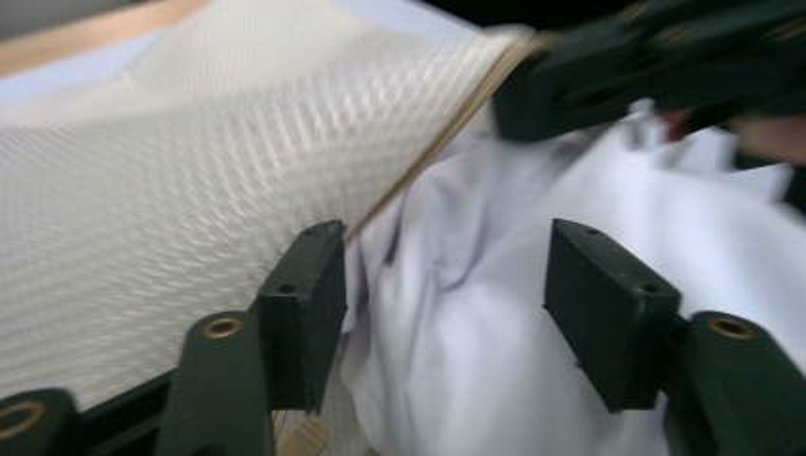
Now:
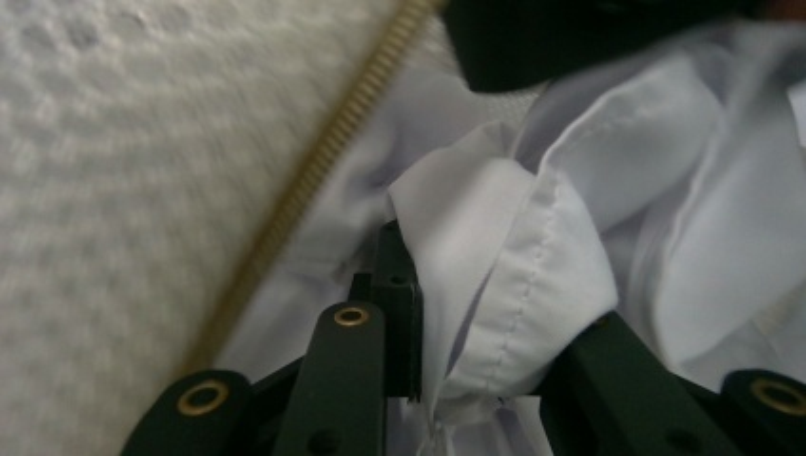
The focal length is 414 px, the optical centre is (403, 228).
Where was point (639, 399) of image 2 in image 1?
on the gripper
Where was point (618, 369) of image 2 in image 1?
on the gripper
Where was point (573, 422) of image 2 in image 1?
on the gripper
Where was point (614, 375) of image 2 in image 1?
on the gripper
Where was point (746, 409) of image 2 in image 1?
on the gripper
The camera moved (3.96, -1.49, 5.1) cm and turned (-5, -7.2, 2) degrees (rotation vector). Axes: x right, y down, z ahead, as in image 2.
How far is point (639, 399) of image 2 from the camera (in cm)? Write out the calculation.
Same point in image 1: it moves with the camera, so can't triangulate
Depth ≈ 5.1 cm
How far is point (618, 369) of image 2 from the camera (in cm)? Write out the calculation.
Same point in image 1: it moves with the camera, so can't triangulate
Depth ≈ 5.7 cm
